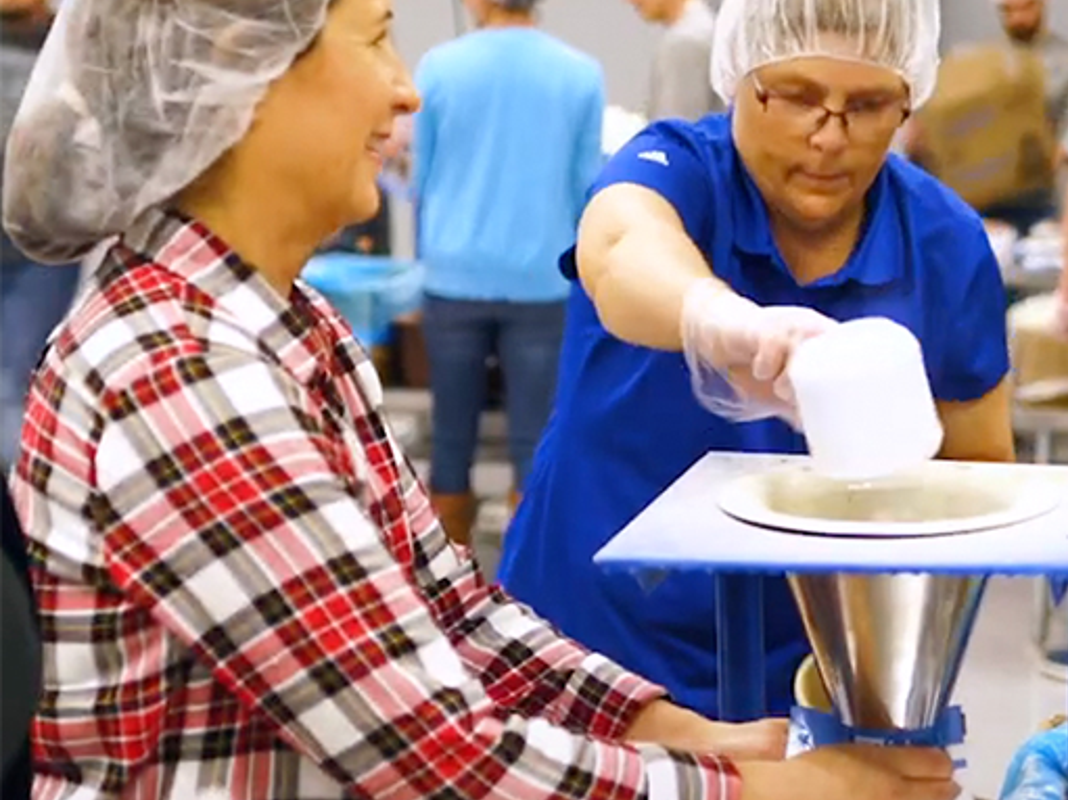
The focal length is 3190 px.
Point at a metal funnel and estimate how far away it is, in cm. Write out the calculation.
Position in the image: (889, 642)
Endpoints: (801, 617), (962, 661)
Apparent size = √((962 - 801)² + (661 - 617)²) = 167 px
Physical size ≈ 11.0 cm
Distance = focal length · physical size / apparent size = 3190 · 11.0 / 167 = 210.1 cm
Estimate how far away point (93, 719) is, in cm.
202.6
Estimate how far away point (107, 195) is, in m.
2.126
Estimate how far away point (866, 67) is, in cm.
280.3
